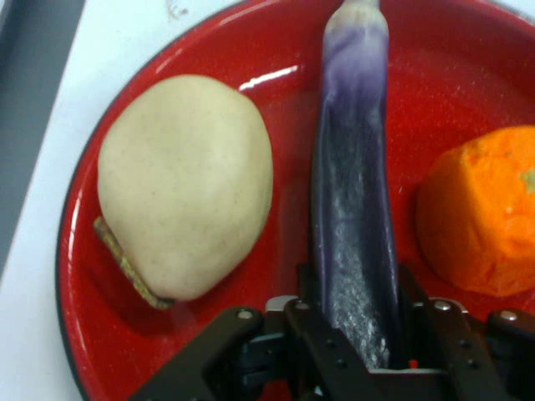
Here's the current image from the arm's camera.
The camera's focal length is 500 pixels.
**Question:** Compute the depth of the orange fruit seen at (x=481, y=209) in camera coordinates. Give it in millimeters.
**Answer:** 174 millimeters

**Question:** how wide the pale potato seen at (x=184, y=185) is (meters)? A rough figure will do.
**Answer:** 0.08 meters

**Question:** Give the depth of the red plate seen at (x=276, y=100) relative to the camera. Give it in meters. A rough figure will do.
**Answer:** 0.26 meters

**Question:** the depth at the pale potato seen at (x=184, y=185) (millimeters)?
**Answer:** 183 millimeters

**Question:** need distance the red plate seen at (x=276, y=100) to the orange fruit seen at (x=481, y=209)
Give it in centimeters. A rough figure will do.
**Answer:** 12 centimeters

